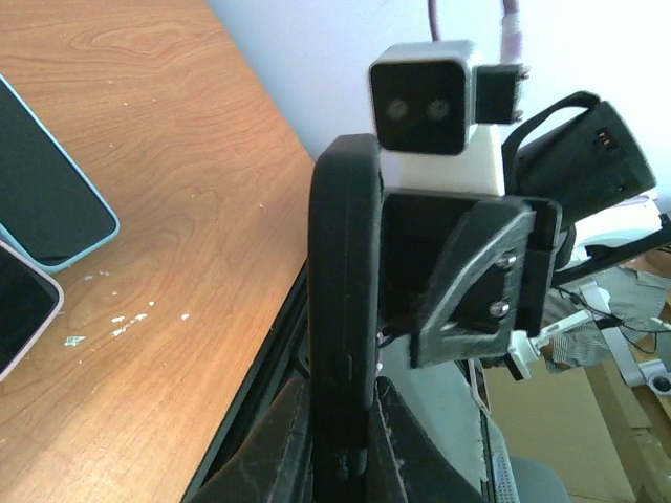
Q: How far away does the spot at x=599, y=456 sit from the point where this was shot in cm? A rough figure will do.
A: 298
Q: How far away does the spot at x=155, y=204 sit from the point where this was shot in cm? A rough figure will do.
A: 37
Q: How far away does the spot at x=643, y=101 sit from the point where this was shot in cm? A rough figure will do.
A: 59
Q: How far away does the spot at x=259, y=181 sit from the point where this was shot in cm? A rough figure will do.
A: 53
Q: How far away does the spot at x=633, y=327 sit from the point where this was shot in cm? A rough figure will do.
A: 75
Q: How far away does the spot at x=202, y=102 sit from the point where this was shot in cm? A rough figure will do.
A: 49
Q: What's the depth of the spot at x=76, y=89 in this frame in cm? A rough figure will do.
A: 34
